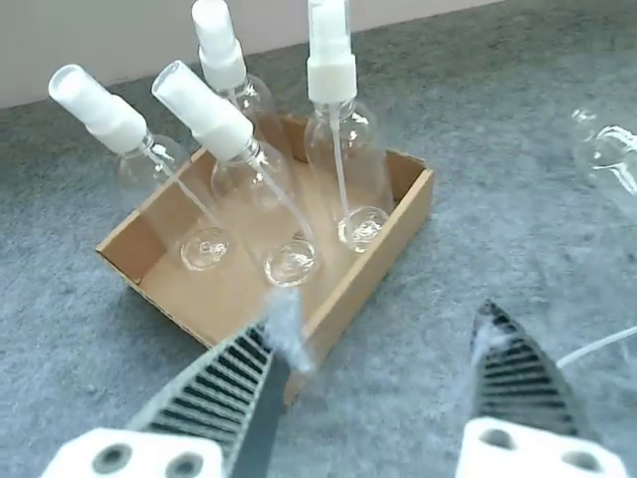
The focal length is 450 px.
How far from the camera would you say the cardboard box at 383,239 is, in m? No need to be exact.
Somewhere near 0.24 meters.
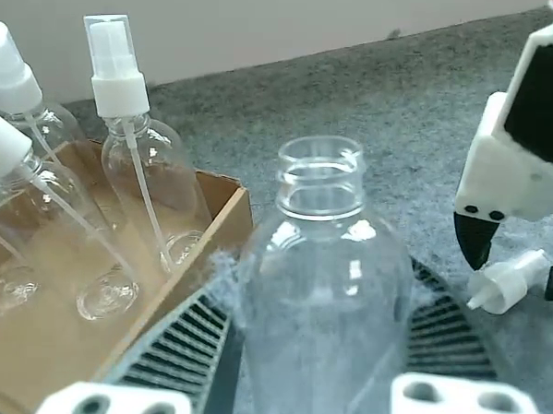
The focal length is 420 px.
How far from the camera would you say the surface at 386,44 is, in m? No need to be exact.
Somewhere near 0.43 meters.
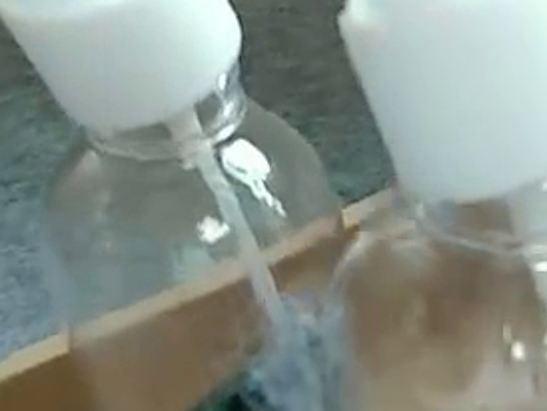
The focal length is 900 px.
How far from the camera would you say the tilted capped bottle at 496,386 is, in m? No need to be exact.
Somewhere near 0.10 meters.
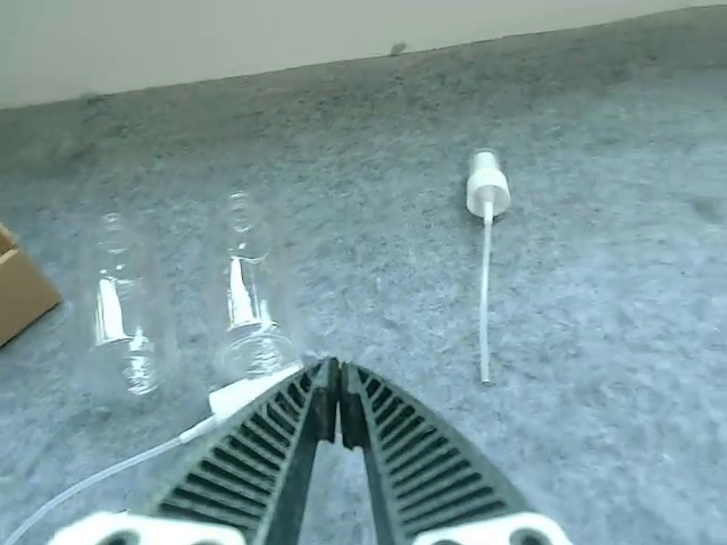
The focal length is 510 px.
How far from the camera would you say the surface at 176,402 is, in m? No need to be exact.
Somewhere near 0.23 meters.
